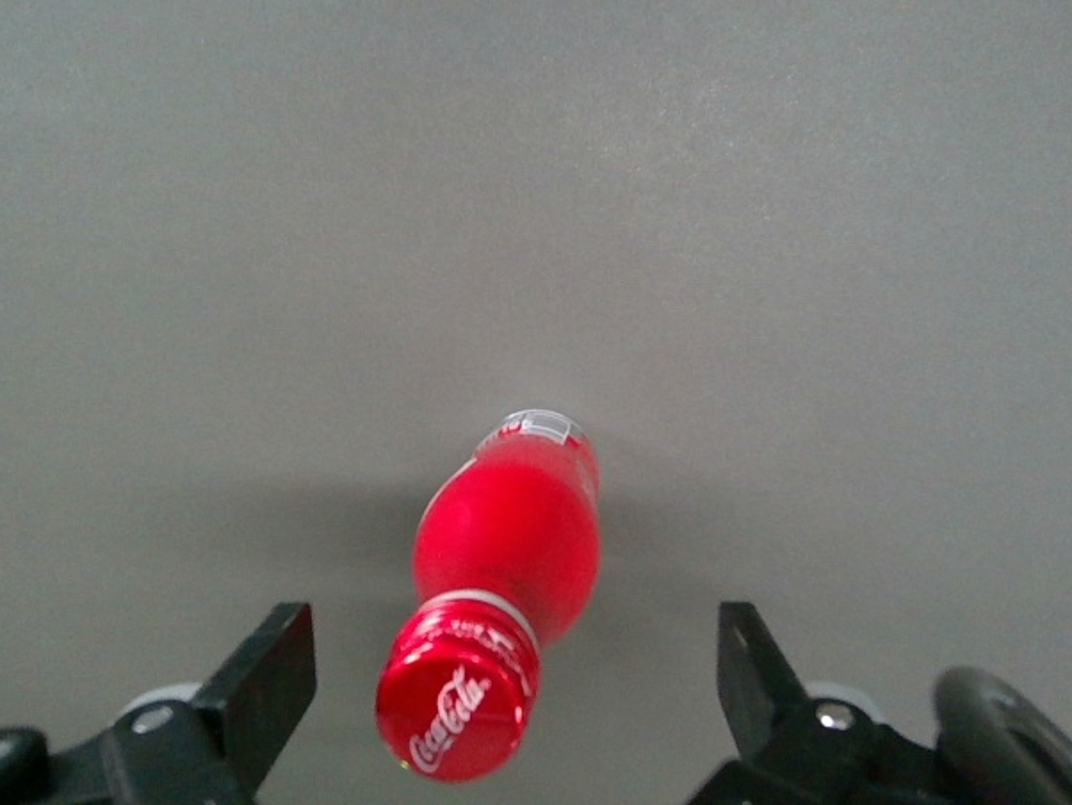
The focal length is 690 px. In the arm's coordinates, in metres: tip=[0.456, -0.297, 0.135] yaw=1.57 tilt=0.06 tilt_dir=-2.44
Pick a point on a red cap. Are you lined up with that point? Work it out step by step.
Red cap: pixel (458, 688)
Going straight down, the gripper lands at: (508, 614)
Offset right in the image ≈ -0.002 m
Offset up in the image ≈ 0.010 m (as if seen from straight overhead; perspective puts the point's pixel below the landing spot)
Image right, in the arm's axes = (cos(yaw), sin(yaw)) = (cos(1.57), sin(1.57)) = (0.001, 1.000)
Image up, in the arm's axes = (-sin(yaw), cos(yaw)) = (-1.000, 0.001)
Move = offset right * image right + offset up * image up = -0.002 * (0.001, 1.000) + 0.010 * (-1.000, 0.001) = (-0.010, -0.002) m
Target = tip + move = (0.456, -0.297) + (-0.010, -0.002) = (0.446, -0.299) m
Length of the move = sqrt((-0.010)^2 + (-0.002)^2) = 0.010 m
Lined up (within 0.02 m)? 0.010 < 0.02, so yes
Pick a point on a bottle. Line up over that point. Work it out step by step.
Bottle: pixel (504, 554)
Going straight down, the gripper lands at: (508, 614)
Offset right in the image ≈ 0.001 m
Offset up in the image ≈ 0.017 m
Image right, in the arm's axes = (cos(yaw), sin(yaw)) = (cos(1.57), sin(1.57)) = (0.001, 1.000)
Image up, in the arm's axes = (-sin(yaw), cos(yaw)) = (-1.000, 0.001)
Move = offset right * image right + offset up * image up = 0.001 * (0.001, 1.000) + 0.017 * (-1.000, 0.001) = (-0.017, 0.001) m
Target = tip + move = (0.456, -0.297) + (-0.017, 0.001) = (0.439, -0.296) m
Length of the move = sqrt((-0.017)^2 + 0.001^2) = 0.017 m
Already lined up (within 0.02 m)? 0.017 < 0.02, so yes
